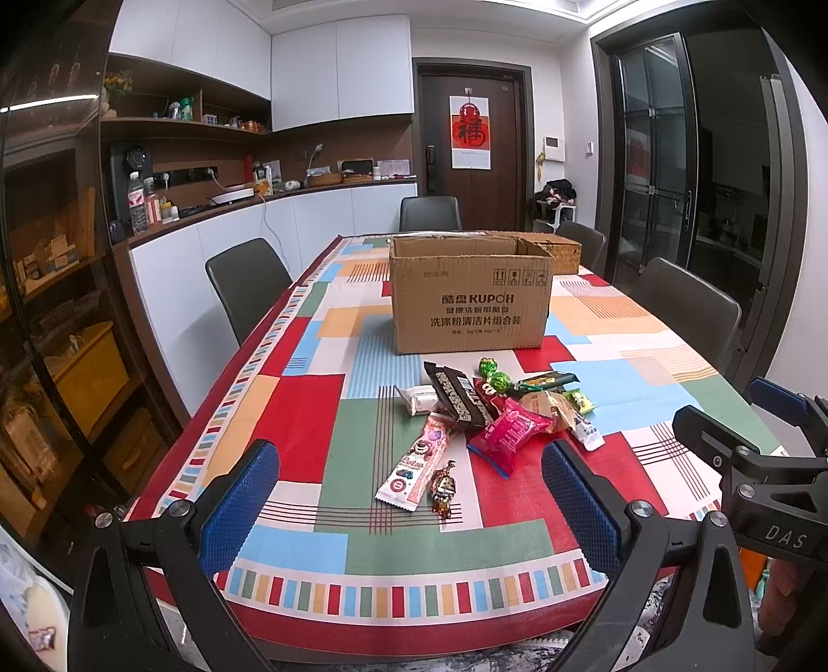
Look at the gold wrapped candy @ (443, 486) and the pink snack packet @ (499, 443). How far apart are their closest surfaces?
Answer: 3.3 centimeters
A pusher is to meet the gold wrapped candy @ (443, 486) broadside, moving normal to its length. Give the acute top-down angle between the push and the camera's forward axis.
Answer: 86 deg
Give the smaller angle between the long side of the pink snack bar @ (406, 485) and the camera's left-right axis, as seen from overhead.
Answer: 63 deg
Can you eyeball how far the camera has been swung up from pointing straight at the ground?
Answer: 61 deg
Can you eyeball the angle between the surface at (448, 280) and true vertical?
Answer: 2 deg
